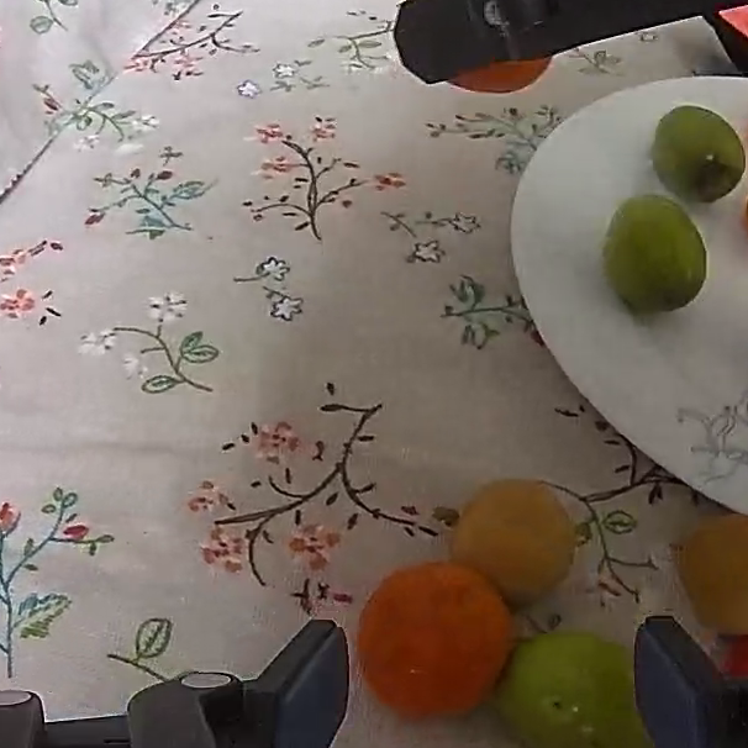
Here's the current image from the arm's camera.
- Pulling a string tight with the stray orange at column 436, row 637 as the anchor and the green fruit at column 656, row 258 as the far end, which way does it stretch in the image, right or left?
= right
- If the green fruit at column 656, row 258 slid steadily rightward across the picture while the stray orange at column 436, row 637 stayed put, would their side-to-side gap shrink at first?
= no
